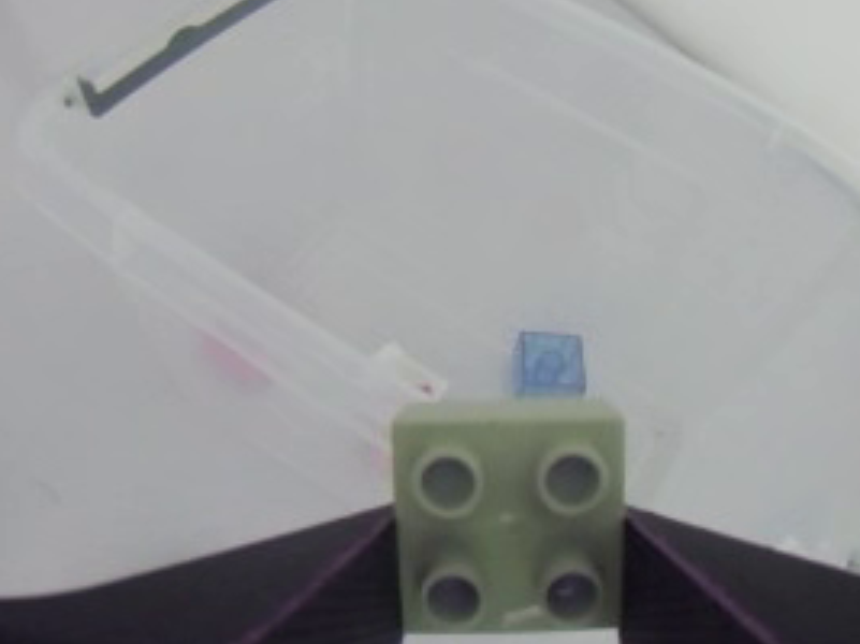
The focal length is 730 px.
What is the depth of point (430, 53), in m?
0.303
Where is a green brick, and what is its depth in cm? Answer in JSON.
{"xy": [516, 536], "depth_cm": 9.6}
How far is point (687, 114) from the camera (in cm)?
27.0
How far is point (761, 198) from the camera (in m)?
0.279
